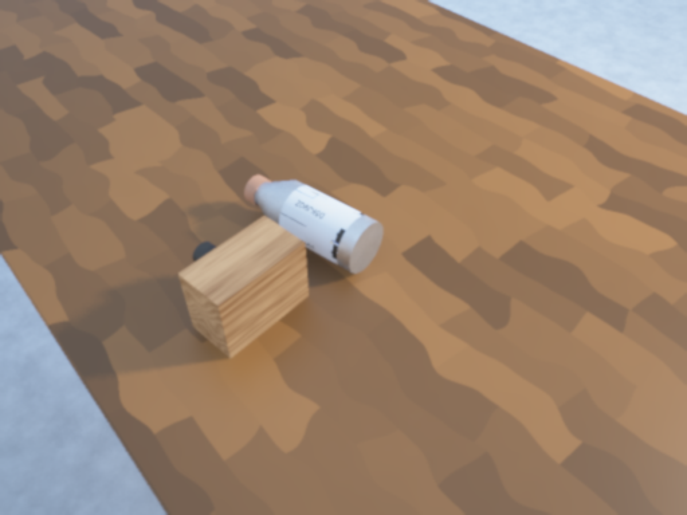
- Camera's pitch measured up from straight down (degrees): 44 deg
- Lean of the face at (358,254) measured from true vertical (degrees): 1 deg
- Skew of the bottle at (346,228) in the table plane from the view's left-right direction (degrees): 38 deg
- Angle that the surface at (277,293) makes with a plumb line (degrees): 0 deg
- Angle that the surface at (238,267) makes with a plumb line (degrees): 90 deg
